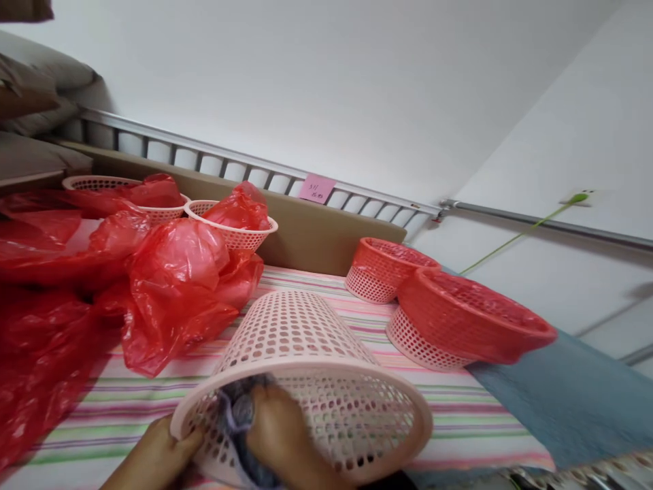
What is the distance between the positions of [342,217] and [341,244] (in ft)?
0.505

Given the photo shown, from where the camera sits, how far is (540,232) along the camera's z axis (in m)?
1.063

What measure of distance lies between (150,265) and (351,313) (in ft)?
2.065

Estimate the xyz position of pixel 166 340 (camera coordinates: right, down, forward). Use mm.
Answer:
(-254, 203, 299)

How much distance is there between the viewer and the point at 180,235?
0.362m

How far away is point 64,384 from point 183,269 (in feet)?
0.842

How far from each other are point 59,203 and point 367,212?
113.7 centimetres

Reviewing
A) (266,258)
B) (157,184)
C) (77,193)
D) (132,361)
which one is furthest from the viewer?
(266,258)

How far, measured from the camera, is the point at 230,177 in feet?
2.858

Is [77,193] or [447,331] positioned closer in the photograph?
[77,193]

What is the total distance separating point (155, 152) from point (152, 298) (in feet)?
2.741

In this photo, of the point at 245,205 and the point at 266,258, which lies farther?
the point at 266,258

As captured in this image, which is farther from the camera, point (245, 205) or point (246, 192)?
point (246, 192)

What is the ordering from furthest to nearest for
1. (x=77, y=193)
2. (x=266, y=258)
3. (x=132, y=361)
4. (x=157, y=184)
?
(x=266, y=258) → (x=157, y=184) → (x=77, y=193) → (x=132, y=361)

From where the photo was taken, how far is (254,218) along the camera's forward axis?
1.817ft

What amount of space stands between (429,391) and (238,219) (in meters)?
0.749

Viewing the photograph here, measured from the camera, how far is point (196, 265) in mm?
339

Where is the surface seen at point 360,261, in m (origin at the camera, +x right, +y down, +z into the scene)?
(0.118, 0.083, 0.825)

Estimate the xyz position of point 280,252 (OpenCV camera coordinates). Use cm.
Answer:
(-20.2, 4.6, 91.0)

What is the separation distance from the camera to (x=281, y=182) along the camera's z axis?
95.5 cm

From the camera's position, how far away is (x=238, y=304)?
1.561 feet

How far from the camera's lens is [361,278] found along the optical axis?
0.872 meters

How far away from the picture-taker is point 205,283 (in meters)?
0.348
